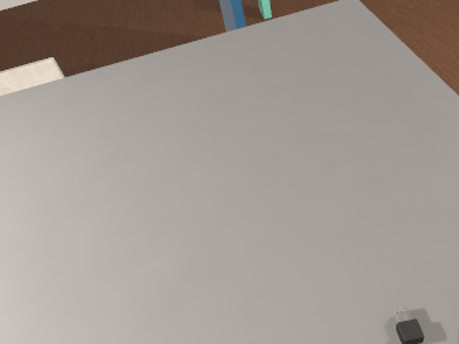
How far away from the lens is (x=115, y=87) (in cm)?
77.4

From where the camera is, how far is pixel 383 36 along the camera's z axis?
2.323ft

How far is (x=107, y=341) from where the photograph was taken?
0.395 m

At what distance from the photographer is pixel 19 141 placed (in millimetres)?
711

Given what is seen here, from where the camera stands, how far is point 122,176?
22.97 inches

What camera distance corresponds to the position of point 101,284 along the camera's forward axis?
1.478 ft

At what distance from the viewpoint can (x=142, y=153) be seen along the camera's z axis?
61.3 centimetres

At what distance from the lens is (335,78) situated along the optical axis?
647 mm
